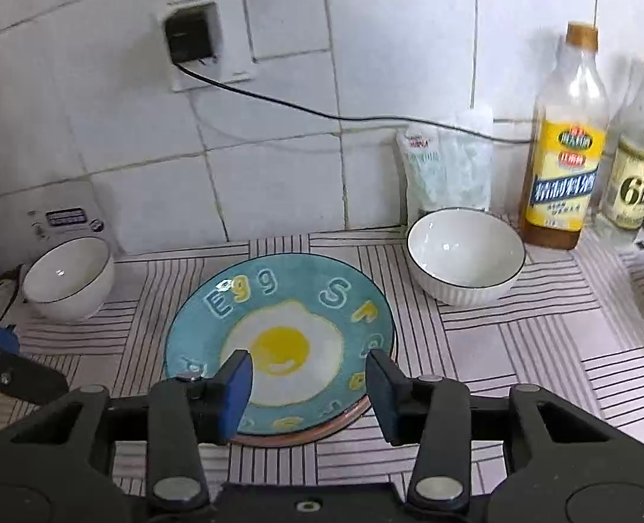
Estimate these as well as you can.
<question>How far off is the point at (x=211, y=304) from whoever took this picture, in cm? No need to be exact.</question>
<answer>43cm</answer>
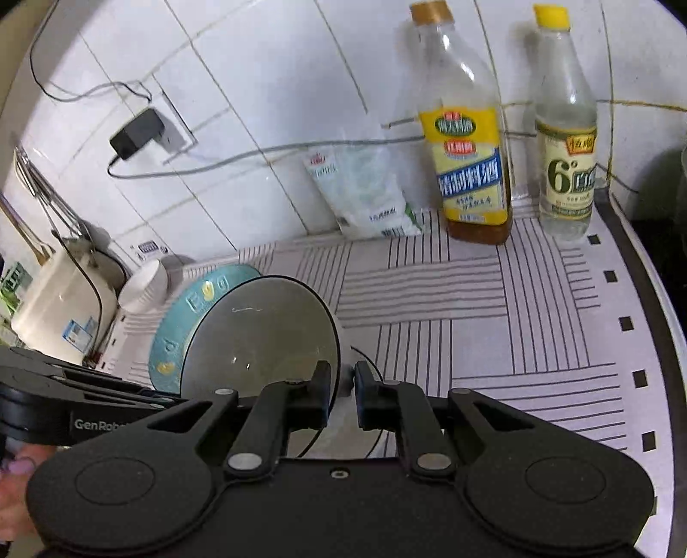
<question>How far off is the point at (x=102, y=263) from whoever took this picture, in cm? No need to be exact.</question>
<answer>61cm</answer>
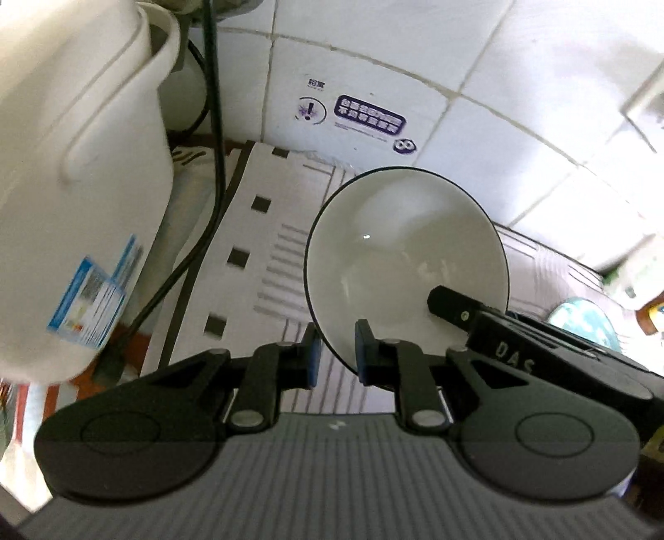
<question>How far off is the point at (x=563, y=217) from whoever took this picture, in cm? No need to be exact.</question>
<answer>29cm</answer>
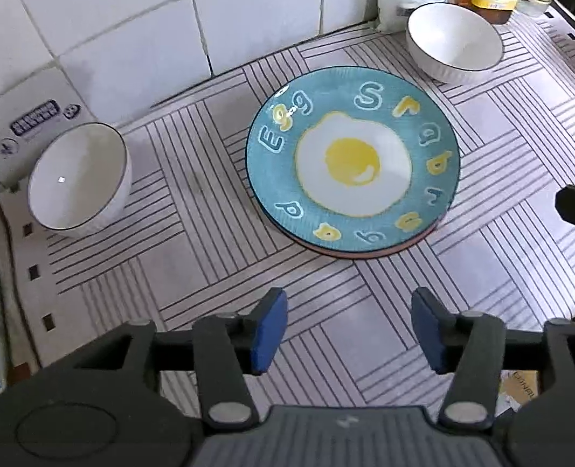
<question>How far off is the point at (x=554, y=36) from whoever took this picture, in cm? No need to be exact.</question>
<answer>48cm</answer>
